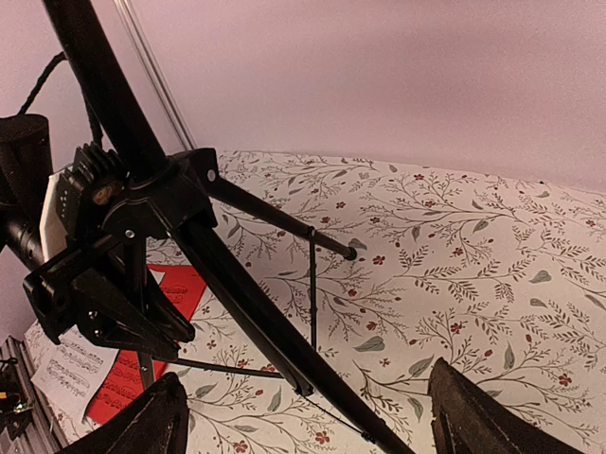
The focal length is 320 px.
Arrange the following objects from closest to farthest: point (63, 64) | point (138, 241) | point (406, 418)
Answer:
point (138, 241)
point (406, 418)
point (63, 64)

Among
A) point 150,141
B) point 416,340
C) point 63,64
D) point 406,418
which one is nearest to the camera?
point 150,141

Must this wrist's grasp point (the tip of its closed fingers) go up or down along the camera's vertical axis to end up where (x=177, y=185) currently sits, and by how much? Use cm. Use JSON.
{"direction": "up", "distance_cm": 6.9}

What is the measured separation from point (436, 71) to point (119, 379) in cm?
66.3

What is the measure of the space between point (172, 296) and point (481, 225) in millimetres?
478

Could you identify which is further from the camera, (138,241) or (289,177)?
(289,177)

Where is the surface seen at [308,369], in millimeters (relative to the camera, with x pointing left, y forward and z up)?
(-2, 140, -67)

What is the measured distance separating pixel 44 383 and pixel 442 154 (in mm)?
823

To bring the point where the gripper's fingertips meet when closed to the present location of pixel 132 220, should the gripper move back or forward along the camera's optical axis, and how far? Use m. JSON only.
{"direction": "forward", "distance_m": 0.040}

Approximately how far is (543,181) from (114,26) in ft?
3.341

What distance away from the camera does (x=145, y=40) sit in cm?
69.6

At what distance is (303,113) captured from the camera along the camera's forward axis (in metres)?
0.636

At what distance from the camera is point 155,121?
810 mm

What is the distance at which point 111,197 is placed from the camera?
151 mm

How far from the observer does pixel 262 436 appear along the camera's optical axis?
28.4cm

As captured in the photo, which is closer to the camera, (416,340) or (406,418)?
(406,418)

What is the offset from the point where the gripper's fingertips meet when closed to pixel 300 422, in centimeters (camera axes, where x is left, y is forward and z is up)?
(0.5, 19.5, -14.9)

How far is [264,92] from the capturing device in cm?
64.6

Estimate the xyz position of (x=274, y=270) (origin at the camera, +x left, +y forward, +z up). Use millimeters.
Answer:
(44, 466, -65)

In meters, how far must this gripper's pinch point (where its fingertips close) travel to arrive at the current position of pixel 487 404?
0.054

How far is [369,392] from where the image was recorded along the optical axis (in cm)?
29.4

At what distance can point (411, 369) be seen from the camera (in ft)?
0.979

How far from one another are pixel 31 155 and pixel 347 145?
554 millimetres

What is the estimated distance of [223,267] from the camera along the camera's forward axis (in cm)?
13.2

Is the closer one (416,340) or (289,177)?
(416,340)

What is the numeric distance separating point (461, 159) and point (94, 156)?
538mm

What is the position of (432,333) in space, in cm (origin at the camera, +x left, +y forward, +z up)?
(-14.0, 32.1, -11.8)
